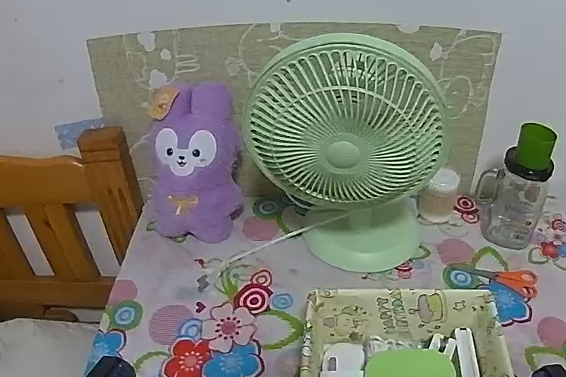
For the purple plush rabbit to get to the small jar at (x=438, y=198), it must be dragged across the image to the right.
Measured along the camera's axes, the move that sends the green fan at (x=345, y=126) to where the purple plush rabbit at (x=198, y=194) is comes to 19.7 centimeters left, 5.2 centimeters down and 18.6 centimeters forward.
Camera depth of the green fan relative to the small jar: closer.
